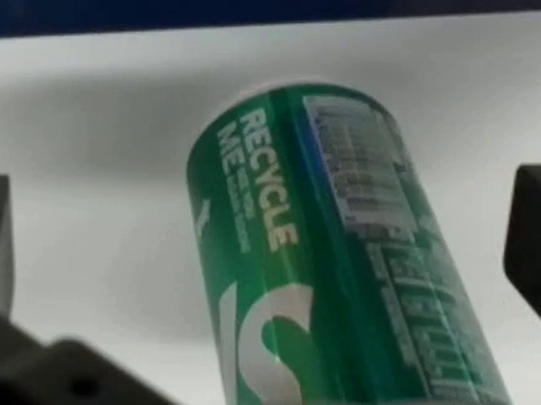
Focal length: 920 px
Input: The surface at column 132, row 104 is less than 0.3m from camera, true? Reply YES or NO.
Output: YES
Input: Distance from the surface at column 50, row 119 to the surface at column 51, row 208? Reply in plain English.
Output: Measured in 3D, the distance from the surface at column 51, row 208 to the surface at column 50, row 119 is 0.032m.
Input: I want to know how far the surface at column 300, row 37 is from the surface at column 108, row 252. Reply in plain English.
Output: Measured point to point, the surface at column 300, row 37 and the surface at column 108, row 252 are 0.086m apart.
